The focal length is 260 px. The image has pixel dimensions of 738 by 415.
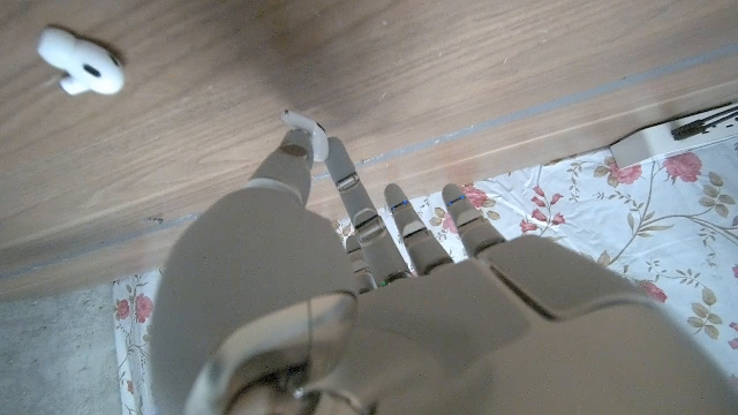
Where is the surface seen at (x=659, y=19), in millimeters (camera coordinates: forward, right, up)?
(163, 188, 113)

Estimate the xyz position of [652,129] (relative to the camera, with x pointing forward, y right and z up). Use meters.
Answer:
(0.397, 0.447, 0.119)

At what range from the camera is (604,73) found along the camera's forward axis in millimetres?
213

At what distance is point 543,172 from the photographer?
488 millimetres

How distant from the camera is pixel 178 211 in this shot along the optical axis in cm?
29.4

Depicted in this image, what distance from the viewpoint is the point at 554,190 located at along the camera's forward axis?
0.480 metres

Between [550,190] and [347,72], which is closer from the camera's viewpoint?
[347,72]

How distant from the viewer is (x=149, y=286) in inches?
25.82

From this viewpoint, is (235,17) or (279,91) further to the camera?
(279,91)

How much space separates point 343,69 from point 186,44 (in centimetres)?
7.3

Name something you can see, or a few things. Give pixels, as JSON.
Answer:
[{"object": "small white AirPod", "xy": [298, 119]}]

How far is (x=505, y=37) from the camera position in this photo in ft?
0.483

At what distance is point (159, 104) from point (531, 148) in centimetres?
42.9

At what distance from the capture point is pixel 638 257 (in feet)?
1.431

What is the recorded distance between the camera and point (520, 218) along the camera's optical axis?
0.483 metres

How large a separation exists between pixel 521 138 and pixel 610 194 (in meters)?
0.281

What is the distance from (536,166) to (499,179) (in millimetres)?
70

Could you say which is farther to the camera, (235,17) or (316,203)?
(316,203)
